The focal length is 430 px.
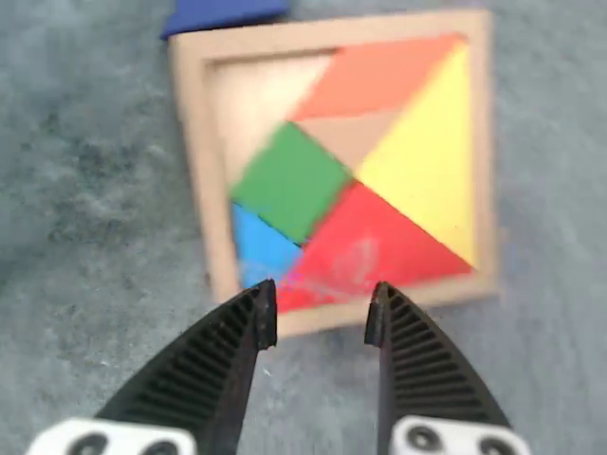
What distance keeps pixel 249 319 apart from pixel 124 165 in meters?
0.096

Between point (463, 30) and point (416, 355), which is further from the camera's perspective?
point (463, 30)

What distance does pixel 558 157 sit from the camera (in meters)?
0.203

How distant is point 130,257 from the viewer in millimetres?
176

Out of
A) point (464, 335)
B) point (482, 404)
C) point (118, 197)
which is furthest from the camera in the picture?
point (464, 335)

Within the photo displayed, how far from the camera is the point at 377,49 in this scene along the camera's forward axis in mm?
176

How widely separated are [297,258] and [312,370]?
5.3 centimetres

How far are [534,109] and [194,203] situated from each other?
15.8 centimetres

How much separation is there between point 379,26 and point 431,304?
124mm

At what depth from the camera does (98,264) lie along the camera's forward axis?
0.174 metres

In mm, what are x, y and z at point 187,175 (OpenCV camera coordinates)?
(-51, -21, 175)

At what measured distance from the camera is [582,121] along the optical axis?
202 mm

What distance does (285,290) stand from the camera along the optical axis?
184 mm

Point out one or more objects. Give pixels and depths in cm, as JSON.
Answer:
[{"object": "red triangle", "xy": [370, 243], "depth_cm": 18.6}, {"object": "green square", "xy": [289, 179], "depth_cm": 17.7}, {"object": "yellow triangle", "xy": [427, 179], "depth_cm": 18.7}, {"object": "square wooden tray", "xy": [195, 151], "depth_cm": 17.0}]

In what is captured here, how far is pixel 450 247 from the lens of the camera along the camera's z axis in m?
0.193

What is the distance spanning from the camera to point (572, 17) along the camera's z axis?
0.638ft

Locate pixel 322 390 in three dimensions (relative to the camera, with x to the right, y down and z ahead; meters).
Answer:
(0.005, 0.074, 0.196)

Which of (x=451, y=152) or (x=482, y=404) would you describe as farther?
(x=451, y=152)
